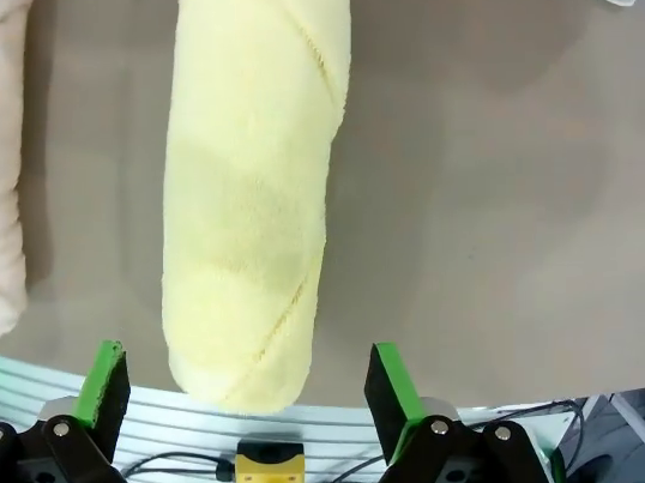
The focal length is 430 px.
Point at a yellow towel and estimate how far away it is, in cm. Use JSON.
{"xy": [264, 19], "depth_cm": 13.3}
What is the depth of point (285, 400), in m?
0.195
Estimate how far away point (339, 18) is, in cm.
14.6
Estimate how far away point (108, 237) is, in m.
0.234
